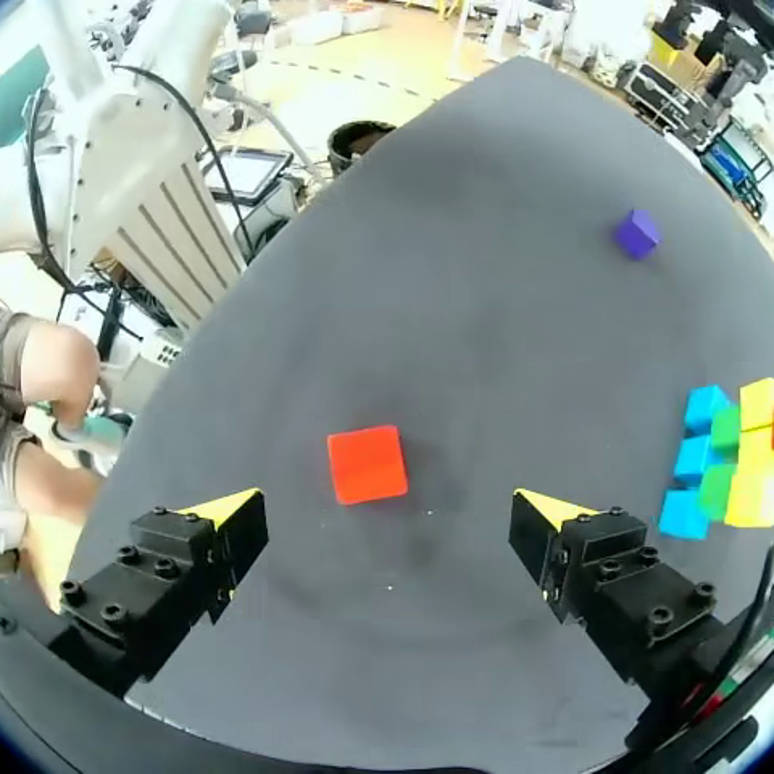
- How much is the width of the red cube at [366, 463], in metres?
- About 0.030 metres
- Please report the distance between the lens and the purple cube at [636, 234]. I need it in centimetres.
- About 21.6 centimetres
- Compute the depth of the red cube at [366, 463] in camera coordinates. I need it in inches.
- About 5.3 inches
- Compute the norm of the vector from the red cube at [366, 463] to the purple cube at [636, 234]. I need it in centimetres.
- About 27.0 centimetres
